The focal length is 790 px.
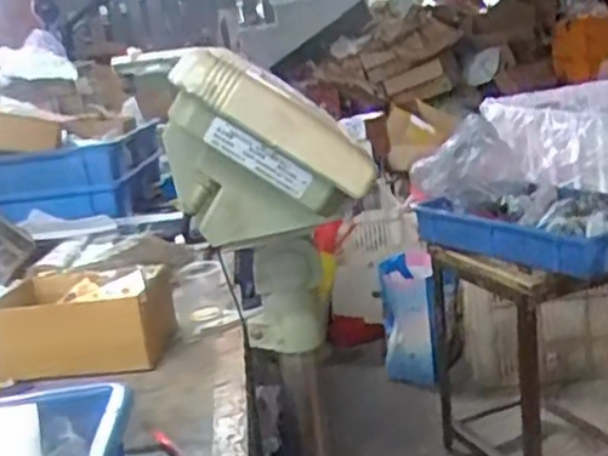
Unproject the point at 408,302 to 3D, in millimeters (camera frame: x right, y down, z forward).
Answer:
(264, 189, 1999)

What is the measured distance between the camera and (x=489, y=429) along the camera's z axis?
1727 millimetres

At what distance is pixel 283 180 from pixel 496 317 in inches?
55.16

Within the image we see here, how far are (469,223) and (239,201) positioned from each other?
0.979 m

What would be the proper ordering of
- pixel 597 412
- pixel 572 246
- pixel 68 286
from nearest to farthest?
pixel 68 286 < pixel 572 246 < pixel 597 412

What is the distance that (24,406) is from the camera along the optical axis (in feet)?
1.617

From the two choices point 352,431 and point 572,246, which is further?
point 352,431

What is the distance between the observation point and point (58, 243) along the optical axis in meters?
1.184

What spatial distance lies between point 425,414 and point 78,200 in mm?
1073

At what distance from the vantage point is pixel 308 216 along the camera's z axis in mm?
559

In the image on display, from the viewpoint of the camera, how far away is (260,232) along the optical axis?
58.3 centimetres

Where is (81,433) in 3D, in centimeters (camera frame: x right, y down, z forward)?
(-13.9, 12.9, 49.7)

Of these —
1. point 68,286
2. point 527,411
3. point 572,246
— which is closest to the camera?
point 68,286

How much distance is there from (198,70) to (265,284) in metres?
0.235

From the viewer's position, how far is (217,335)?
776 mm

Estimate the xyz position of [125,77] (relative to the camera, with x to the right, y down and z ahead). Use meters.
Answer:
(-0.576, -0.488, 2.557)

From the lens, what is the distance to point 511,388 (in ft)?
5.929

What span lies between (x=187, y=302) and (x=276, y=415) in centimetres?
77.0

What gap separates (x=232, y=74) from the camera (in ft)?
1.697

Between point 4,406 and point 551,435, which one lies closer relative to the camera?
point 4,406

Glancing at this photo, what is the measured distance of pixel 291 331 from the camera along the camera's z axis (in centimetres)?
67.3

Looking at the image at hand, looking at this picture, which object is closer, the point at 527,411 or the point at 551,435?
the point at 527,411

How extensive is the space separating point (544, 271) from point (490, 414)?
523mm
